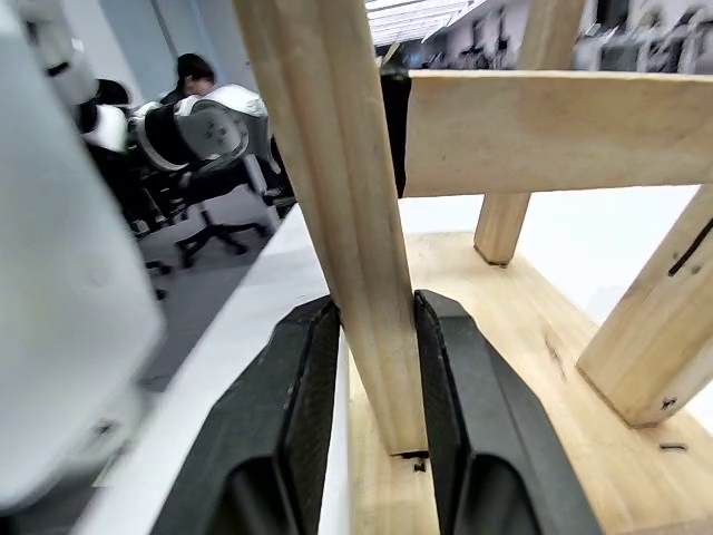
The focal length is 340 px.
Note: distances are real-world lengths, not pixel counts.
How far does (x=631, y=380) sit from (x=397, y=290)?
0.132 m

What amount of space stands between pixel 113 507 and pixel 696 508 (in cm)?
26.5

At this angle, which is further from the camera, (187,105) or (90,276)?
(187,105)

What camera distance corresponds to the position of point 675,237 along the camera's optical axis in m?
0.135

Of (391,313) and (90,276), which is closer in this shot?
(391,313)

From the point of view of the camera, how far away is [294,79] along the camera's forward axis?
0.066m

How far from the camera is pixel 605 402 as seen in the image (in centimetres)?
16.6

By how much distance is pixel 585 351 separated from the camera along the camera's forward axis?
0.590ft

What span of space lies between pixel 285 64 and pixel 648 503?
19.1cm

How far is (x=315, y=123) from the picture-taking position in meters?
0.070

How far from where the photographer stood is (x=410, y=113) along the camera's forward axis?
8.3cm

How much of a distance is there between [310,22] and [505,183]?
0.065 meters

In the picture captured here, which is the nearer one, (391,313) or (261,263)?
(391,313)

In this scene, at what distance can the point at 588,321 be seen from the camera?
0.217 m

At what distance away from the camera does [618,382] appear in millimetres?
159

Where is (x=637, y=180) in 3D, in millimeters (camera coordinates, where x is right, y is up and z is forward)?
(82, 32, 104)

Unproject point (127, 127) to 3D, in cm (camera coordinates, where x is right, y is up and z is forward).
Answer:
(-23.3, 14.9, 32.3)

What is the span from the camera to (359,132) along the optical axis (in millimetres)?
72

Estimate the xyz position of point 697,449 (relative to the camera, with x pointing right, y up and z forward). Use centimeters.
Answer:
(14.2, -7.3, 14.4)

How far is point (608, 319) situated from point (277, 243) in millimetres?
368

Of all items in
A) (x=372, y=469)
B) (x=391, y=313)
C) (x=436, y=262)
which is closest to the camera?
(x=391, y=313)

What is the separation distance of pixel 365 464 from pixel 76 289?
0.538ft

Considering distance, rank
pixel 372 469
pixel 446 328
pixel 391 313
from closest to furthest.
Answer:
pixel 446 328, pixel 391 313, pixel 372 469
